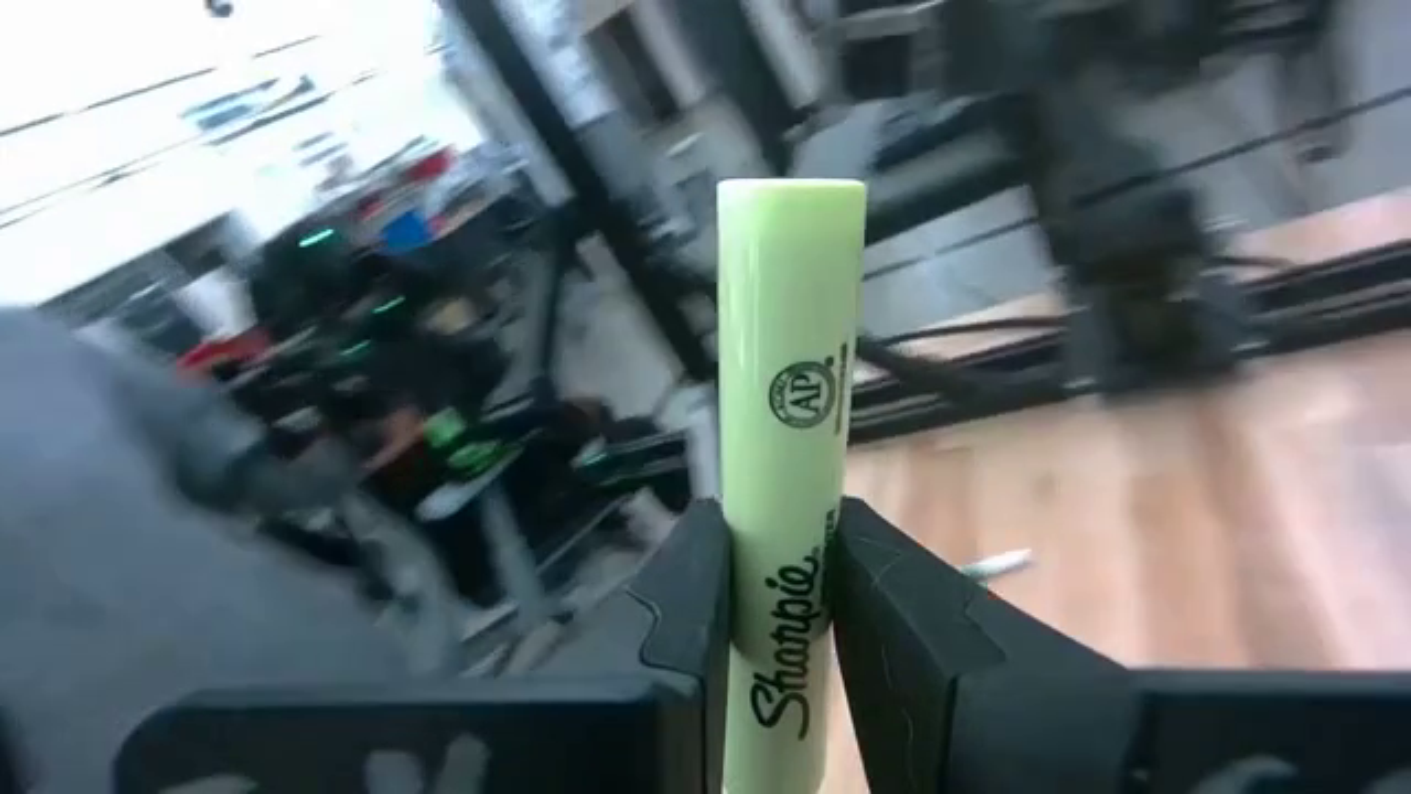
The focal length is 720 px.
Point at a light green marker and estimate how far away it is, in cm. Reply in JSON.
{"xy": [788, 398], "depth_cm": 9.1}
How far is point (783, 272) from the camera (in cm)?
8.8
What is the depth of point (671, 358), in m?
0.660
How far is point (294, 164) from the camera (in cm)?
386.4
